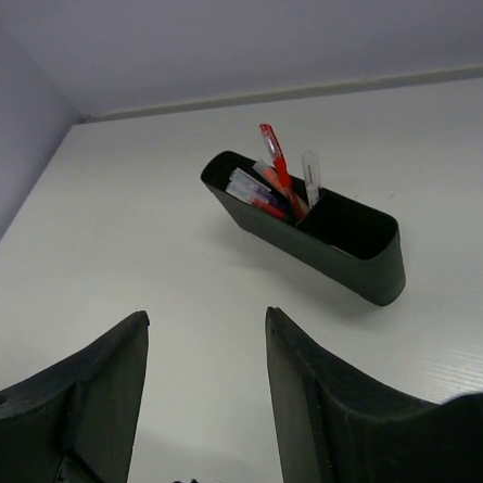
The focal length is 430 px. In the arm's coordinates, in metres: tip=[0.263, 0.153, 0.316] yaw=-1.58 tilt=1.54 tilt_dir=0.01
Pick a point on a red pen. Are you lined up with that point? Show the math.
Red pen: at (266, 129)
Spot straight below the gripper: (366, 477)
Offset right in the picture ≈ -0.008 m
Offset up in the picture ≈ 0.287 m
Picture right, in the arm's axes = (cos(yaw), sin(yaw)) = (cos(-1.58), sin(-1.58)) = (-0.009, -1.000)
Picture up, in the arm's axes = (-sin(yaw), cos(yaw)) = (1.000, -0.009)
Move = offset right × picture right + offset up × picture up = -0.008 × (-0.009, -1.000) + 0.287 × (1.000, -0.009) = (0.287, 0.005) m
New position = tip + move = (0.263, 0.153) + (0.287, 0.005) = (0.550, 0.158) m
Distance to move = √(0.287² + 0.005²) = 0.287 m
Lined up (within 0.02 m)? 0.287 ≥ 0.02, so no
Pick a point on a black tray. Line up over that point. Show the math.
Black tray: at (345, 239)
Spot straight below the gripper: (366, 477)
Offset right in the picture ≈ 0.032 m, after correcting for the viewing angle (in raw pixels, the point is left of the landing spot)
Offset up in the picture ≈ 0.212 m
Picture right, in the arm's axes = (cos(yaw), sin(yaw)) = (cos(-1.58), sin(-1.58)) = (-0.009, -1.000)
Picture up, in the arm's axes = (-sin(yaw), cos(yaw)) = (1.000, -0.009)
Move = offset right × picture right + offset up × picture up = 0.032 × (-0.009, -1.000) + 0.212 × (1.000, -0.009) = (0.212, -0.034) m
New position = tip + move = (0.263, 0.153) + (0.212, -0.034) = (0.475, 0.119) m
Distance to move = √(0.212² + (-0.034)²) = 0.215 m
Lined up before moving (within 0.02 m)? 0.215 ≥ 0.02, so no
